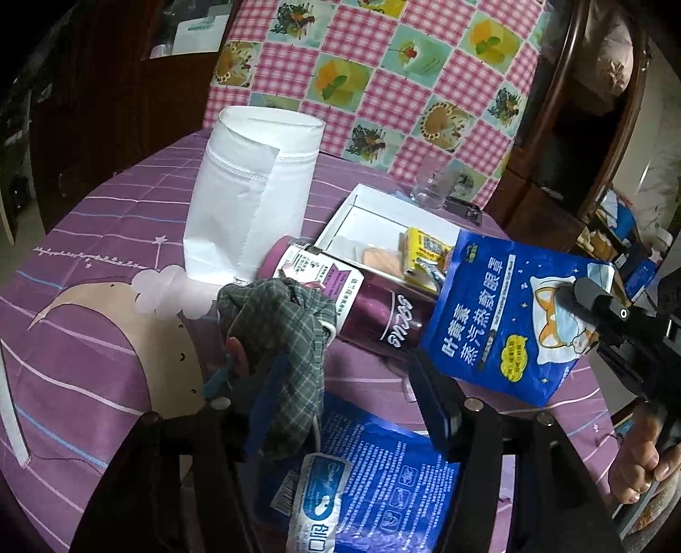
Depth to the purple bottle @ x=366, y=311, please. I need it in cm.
Around 17.4cm
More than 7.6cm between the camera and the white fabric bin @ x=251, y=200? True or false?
True
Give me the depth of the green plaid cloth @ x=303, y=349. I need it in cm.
Around 12.1cm
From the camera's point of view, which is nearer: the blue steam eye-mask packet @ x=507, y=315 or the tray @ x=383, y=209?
The blue steam eye-mask packet
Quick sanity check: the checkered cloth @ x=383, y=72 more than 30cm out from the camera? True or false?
True
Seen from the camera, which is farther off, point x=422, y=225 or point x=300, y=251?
Point x=422, y=225
